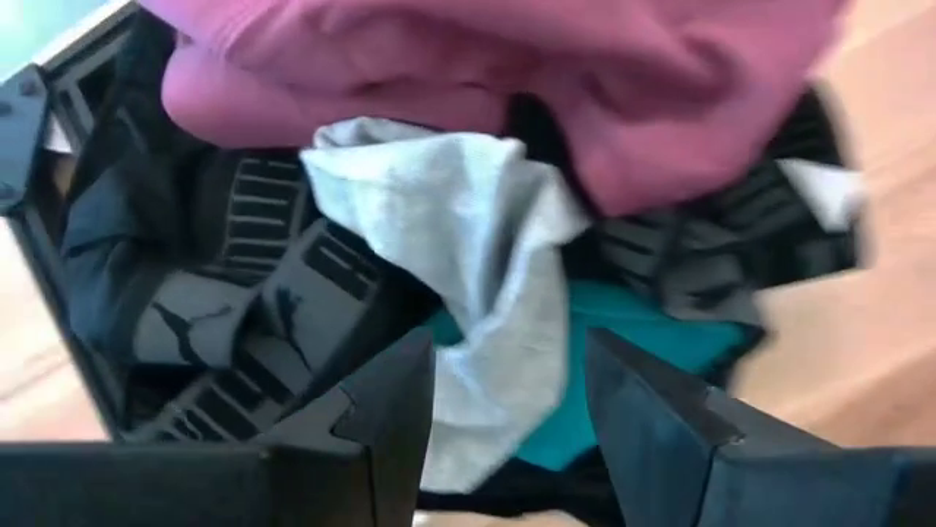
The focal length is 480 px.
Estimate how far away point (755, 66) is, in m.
0.119
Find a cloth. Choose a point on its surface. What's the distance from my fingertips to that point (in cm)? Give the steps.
Where the fingertips would meet: pixel (514, 350), depth ≈ 11.0 cm
Cloth: pixel (667, 79), depth ≈ 12.1 cm
Ahead = object depth − fingertip depth = 12.1 − 11.0 = 1.1 cm
Right of the fingertips ≈ 4.0 cm
Down from the fingertips ≈ -6.7 cm
Straight-line distance = √(ahead² + right² + down²) = √(1.1² + 4.0² + (-6.7)²) = 7.9 cm
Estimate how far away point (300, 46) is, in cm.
12.8
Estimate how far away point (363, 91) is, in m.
0.136
